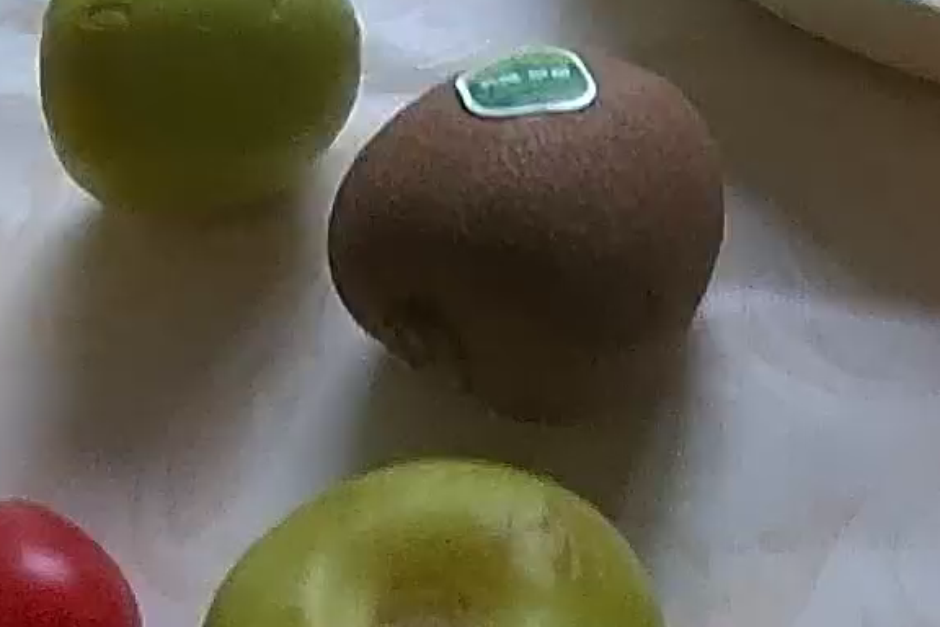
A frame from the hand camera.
Relative to the red cherry tomato at (30,614), the kiwi is on the right in the image.
Vertical direction of the kiwi from the red cherry tomato at (30,614) in the frame: up
